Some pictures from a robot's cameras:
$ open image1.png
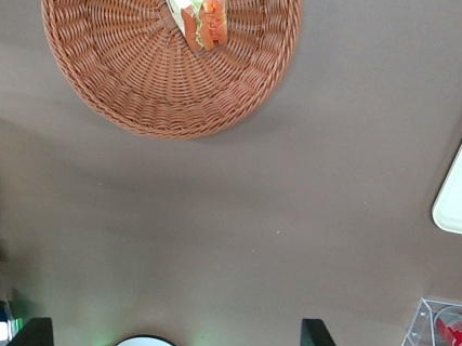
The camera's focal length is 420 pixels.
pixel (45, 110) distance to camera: 22.6 inches
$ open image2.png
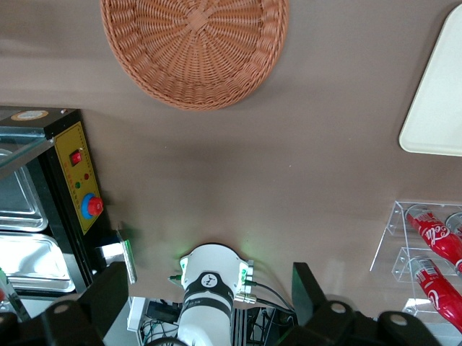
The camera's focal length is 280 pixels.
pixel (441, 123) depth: 21.4 inches
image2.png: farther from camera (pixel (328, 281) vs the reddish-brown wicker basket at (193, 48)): pixel (328, 281)
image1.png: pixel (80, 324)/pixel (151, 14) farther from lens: pixel (80, 324)
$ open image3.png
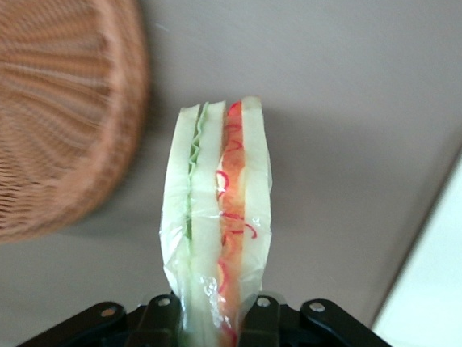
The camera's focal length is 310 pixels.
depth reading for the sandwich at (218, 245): 5.0 inches
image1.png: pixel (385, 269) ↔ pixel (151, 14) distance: 19.9 inches
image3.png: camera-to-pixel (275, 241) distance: 12.0 inches
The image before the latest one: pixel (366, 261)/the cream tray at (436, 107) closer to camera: the cream tray at (436, 107)
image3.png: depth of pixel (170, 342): 3.7 inches
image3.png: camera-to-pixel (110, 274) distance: 13.2 inches
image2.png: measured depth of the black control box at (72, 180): 21.8 inches
